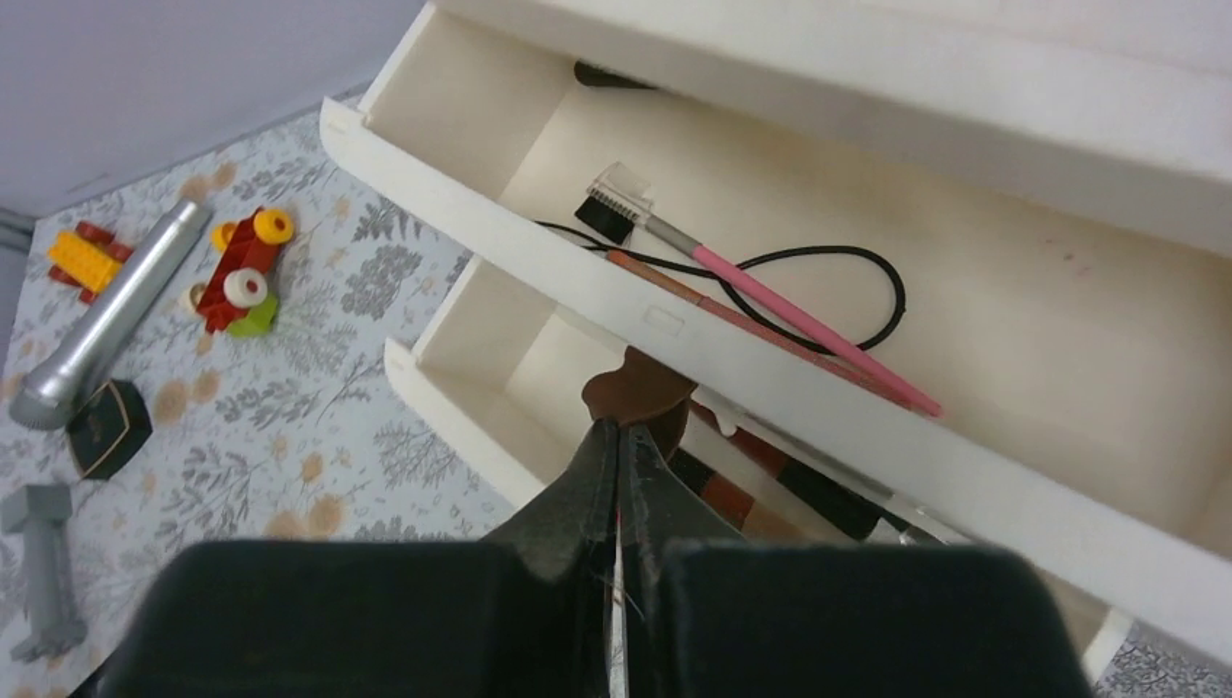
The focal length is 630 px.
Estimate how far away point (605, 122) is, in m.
0.24
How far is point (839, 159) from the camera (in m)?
0.20
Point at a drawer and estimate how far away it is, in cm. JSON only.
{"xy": [1062, 338], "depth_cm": 17.3}
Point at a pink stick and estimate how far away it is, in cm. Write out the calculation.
Location: (798, 319)
Opposite edges: (694, 249), (941, 413)
Size in the image = √((941 − 694)² + (413 − 249)²) = 296 px
True size ≈ 9.1 cm
Distance from the camera = focal length × true size / size in the image = 630 × 9.1 / 296 = 19.4 cm
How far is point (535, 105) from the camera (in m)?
0.23
